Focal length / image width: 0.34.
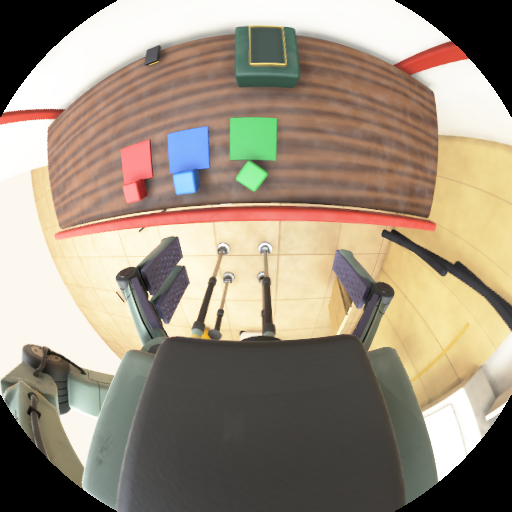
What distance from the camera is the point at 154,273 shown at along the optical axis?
90 millimetres

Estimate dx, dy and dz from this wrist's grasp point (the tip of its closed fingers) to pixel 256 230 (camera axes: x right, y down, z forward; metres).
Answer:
(0.001, -0.177, 1.052)

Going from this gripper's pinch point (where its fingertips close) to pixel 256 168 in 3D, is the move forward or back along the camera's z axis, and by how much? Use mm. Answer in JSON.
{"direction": "forward", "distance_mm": 183}

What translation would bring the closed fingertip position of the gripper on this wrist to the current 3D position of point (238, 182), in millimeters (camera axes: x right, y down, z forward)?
(-41, -167, 233)

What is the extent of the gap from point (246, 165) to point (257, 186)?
49 mm

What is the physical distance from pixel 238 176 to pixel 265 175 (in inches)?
2.12

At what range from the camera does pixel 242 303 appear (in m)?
1.518

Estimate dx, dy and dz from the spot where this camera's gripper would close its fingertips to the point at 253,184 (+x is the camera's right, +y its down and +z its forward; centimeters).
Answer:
(-0.7, -14.7, 19.9)

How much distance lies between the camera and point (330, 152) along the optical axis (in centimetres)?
32.4

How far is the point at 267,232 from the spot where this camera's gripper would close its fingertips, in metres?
1.073

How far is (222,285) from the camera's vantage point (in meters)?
1.420

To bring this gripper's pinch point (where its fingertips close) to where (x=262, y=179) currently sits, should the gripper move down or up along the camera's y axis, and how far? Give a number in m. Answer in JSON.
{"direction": "up", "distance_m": 0.156}

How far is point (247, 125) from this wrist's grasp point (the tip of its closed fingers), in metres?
0.323

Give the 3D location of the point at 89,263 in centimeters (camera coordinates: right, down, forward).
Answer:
(-188.5, 8.5, 134.7)

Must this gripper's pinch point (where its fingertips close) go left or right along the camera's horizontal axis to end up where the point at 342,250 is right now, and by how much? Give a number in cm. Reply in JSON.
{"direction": "right", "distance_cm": 6.4}

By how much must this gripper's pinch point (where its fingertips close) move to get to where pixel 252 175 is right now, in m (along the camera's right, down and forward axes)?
(-0.009, -0.163, 0.190)

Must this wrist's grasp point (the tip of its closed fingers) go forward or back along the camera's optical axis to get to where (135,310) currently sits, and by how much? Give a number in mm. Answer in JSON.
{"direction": "back", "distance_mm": 73}

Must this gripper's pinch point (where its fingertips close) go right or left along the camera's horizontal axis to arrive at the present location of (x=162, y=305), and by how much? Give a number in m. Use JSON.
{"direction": "left", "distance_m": 0.061}

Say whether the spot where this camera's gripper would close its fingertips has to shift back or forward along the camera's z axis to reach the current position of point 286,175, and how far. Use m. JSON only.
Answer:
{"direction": "forward", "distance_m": 0.224}

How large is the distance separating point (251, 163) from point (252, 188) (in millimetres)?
52
